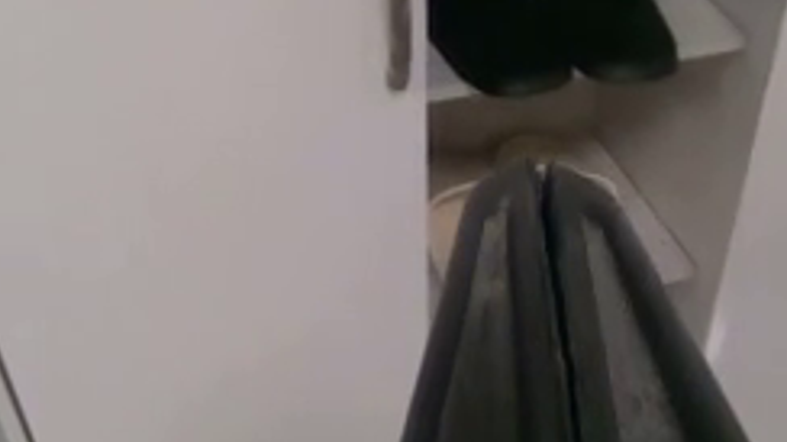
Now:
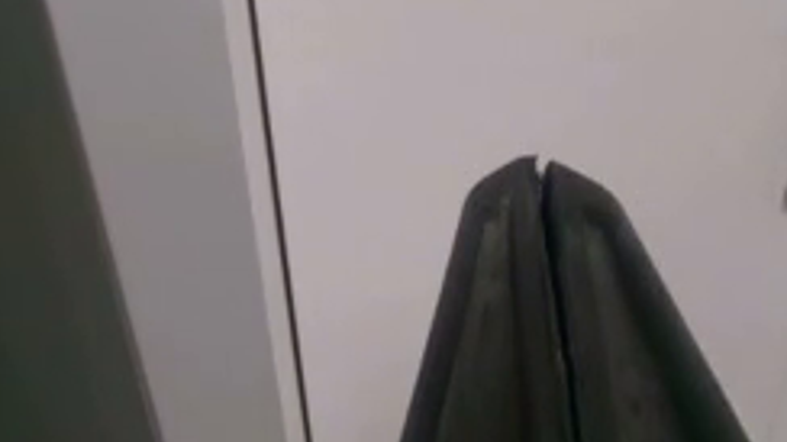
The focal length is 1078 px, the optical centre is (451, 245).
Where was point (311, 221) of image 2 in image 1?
out of view
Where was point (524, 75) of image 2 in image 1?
out of view
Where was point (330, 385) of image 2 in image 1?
[8, 324]
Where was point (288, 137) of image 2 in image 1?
out of view
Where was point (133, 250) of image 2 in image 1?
out of view
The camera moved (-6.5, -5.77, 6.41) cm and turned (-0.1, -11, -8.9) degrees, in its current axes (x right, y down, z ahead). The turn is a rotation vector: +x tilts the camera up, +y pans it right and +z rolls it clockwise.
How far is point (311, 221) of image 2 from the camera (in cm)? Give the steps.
Match in image 1: out of view, so can't triangulate
Depth by eye ~ 47.1 cm
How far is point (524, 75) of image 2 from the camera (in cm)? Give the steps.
Match in image 1: out of view, so can't triangulate
Depth by eye ~ 43.2 cm
